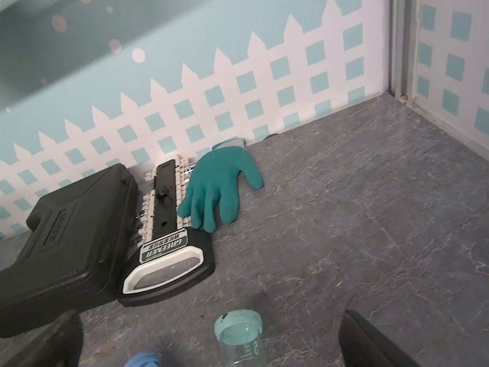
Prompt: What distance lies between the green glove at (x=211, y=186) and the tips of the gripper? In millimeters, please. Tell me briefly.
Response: About 310 millimetres.

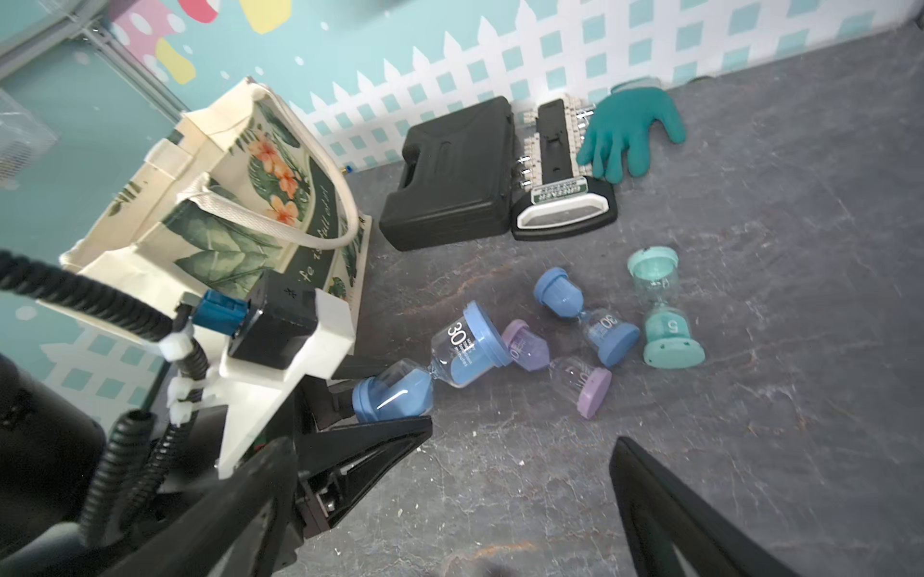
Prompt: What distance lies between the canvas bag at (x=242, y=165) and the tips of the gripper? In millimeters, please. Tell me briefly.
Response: About 338 millimetres.

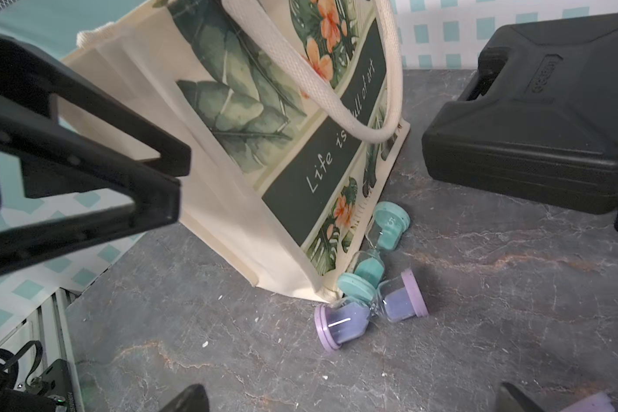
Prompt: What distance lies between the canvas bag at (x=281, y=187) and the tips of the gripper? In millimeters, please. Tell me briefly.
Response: About 183 millimetres.

